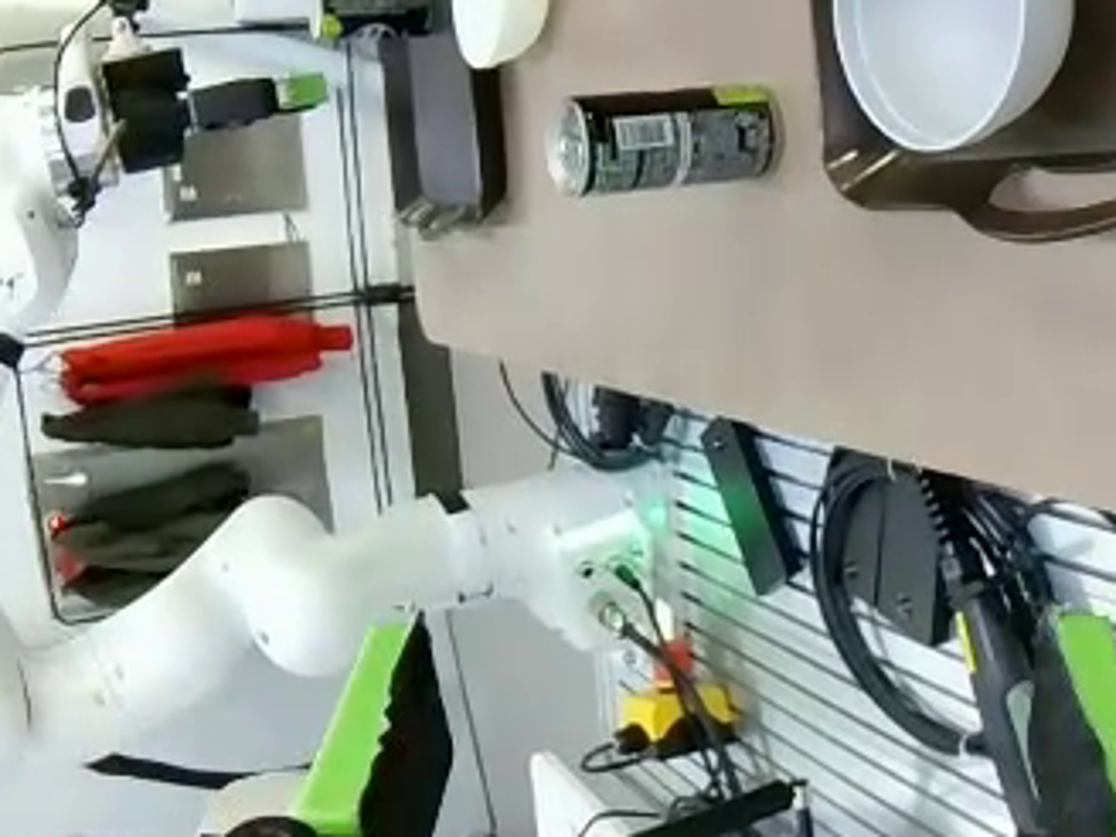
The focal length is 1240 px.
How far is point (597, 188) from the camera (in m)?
0.607
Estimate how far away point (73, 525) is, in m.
3.943
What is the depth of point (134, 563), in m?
4.062
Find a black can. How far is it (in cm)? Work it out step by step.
Position in the image: (678, 137)
Opposite edges: (548, 149), (775, 130)
Size in pixels = sqrt((775 - 548)**2 + (149 - 130)**2) = 228 px
Real size ~ 12.0 cm
Depth = focal length * real size / size in pixels = 1240 * 12.0 / 228 = 65.3 cm
